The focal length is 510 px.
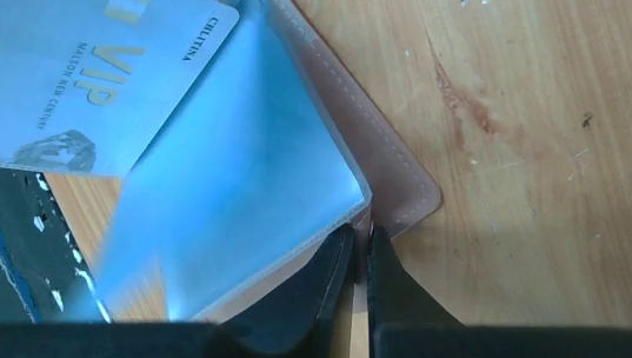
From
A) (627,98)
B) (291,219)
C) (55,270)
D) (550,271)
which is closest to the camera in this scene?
(627,98)

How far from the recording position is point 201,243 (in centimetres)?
18.0

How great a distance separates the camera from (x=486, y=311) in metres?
0.143

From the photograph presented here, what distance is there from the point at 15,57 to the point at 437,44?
0.334 feet

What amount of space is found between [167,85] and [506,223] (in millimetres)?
107

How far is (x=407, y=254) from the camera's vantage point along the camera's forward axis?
0.498ft

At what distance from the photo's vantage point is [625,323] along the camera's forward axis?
121 mm

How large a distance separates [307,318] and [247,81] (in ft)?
0.292

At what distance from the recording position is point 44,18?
12.3 centimetres

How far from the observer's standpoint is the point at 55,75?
0.139m

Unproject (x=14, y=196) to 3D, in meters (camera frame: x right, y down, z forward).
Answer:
(-0.149, 0.008, 0.273)

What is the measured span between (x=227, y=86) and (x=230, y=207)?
0.038m

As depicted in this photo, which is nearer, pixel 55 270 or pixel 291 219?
pixel 291 219

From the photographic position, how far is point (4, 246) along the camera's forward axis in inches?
11.54

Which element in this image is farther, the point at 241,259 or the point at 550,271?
the point at 241,259

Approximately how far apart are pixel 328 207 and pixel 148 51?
0.213 feet

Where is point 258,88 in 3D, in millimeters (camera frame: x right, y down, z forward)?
(-16, -26, 150)

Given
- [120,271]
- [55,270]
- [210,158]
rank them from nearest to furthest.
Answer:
[210,158] < [120,271] < [55,270]

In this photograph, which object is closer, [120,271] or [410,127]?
[410,127]

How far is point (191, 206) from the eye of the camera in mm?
181

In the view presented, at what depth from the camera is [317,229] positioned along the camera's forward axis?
144mm

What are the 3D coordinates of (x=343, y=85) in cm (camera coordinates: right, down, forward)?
(0.8, -2.7, 14.4)
